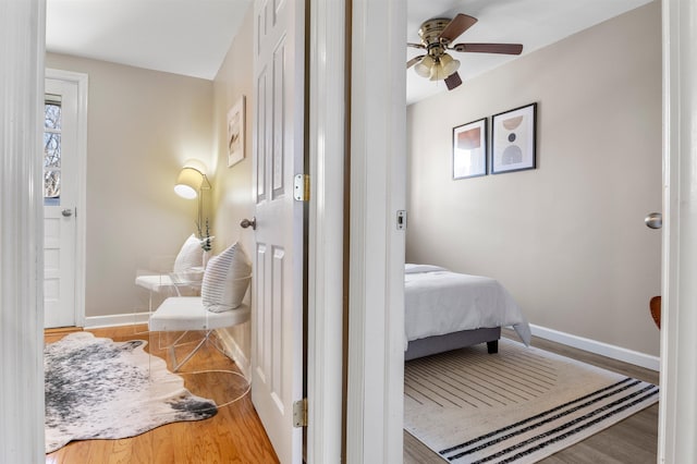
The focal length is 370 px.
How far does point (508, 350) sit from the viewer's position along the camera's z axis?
2.97m

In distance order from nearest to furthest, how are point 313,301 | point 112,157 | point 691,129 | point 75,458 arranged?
point 691,129 → point 313,301 → point 75,458 → point 112,157

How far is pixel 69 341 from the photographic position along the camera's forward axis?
2.99 meters

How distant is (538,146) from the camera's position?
3287 mm

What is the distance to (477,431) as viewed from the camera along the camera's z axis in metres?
1.78

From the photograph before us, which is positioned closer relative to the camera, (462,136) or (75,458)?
(75,458)

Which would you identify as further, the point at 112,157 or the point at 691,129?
the point at 112,157

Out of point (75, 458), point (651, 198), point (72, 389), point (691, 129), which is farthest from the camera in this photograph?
point (651, 198)

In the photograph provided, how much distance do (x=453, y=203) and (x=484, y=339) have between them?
180 centimetres

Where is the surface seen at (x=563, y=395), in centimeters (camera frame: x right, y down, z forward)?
(126, 96, 215)

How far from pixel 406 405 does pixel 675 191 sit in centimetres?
182

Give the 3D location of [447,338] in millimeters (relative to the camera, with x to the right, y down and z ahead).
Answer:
(695, 749, 2596)

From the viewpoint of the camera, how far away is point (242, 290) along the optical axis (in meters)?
2.18

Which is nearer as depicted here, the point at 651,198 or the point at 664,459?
the point at 664,459

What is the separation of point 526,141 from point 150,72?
364 cm

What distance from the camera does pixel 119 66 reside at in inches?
137

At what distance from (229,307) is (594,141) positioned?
296 cm

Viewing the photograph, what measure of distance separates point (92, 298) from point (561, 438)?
3.80 meters

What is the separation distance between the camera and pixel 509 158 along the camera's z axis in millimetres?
3523

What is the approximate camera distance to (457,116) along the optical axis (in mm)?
4082

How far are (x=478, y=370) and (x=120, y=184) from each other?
3.52 metres

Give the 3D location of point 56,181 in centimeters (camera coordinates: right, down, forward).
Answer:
(-265, -46, 334)

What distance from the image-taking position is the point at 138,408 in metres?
1.91
